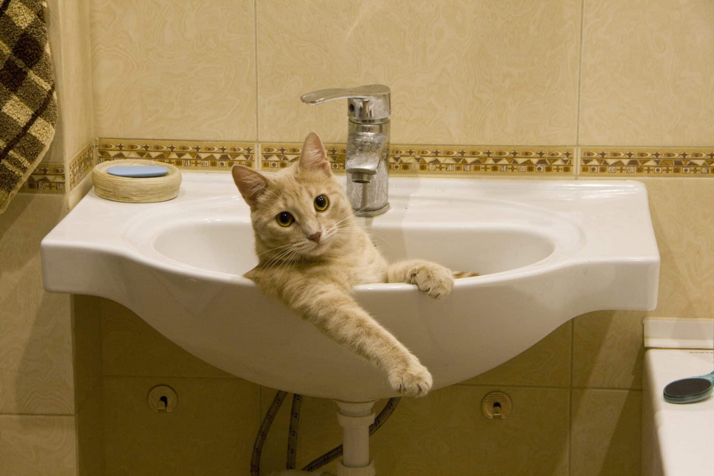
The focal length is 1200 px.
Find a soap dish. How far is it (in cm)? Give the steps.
Position in the image: (136, 184)
Edges: (93, 180), (180, 185)
Apparent span = √((180 - 93)² + (185 - 180)²) = 87 px
Actual span ≈ 9.9 cm
Distance = focal length · actual span / apparent span = 1200 · 9.9 / 87 = 136.6 cm
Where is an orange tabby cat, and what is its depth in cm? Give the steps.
Position in the image: (331, 261)
Edges: (245, 167), (427, 392)
Apparent span = √((427 - 245)² + (392 - 167)²) = 289 px
Actual span ≈ 28.9 cm
Distance = focal length · actual span / apparent span = 1200 · 28.9 / 289 = 120.0 cm
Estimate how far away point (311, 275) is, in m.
1.195
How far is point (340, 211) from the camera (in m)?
1.247
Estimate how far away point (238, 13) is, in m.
1.420
